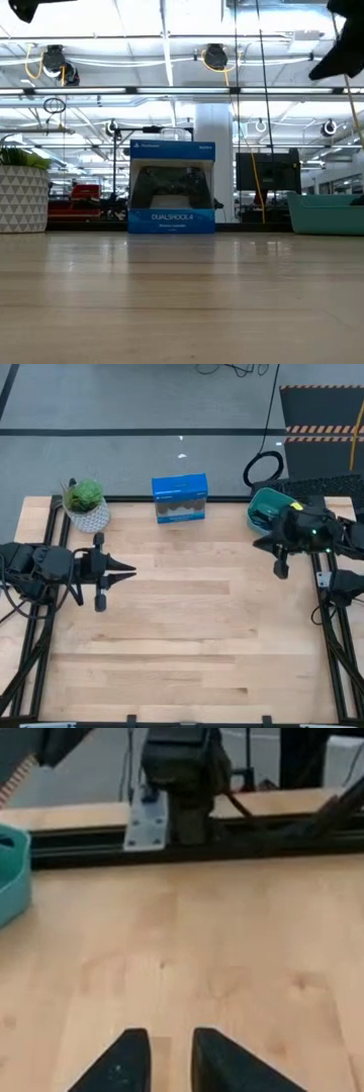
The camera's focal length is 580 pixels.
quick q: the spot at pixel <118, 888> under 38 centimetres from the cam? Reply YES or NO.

NO

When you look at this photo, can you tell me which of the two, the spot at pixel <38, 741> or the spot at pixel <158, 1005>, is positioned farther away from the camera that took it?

the spot at pixel <158, 1005>

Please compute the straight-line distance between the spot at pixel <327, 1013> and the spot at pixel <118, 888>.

approximately 28.7 centimetres

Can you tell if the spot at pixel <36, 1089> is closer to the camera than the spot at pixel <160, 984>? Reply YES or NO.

YES

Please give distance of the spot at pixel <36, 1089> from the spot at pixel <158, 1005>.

approximately 13.2 centimetres

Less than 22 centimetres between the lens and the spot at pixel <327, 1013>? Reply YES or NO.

NO

